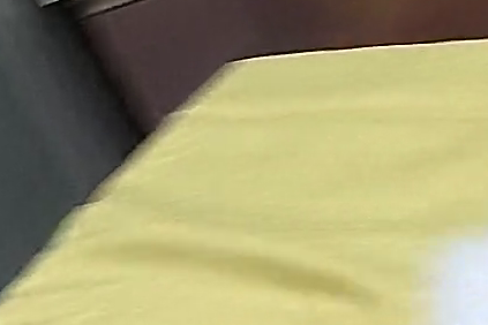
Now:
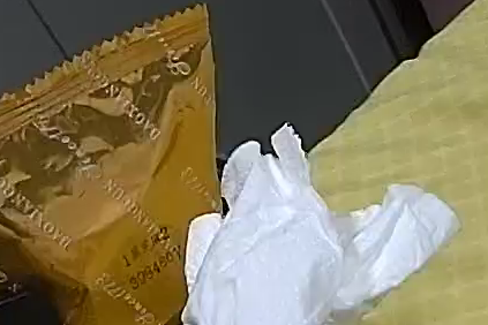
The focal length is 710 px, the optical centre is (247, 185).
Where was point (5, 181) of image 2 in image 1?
moved
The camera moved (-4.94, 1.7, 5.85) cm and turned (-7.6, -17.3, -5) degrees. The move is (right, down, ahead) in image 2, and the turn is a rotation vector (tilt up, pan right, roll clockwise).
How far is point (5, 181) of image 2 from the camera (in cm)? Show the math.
Match in image 1: it moved, so can't triangulate
Depth ≈ 16.2 cm
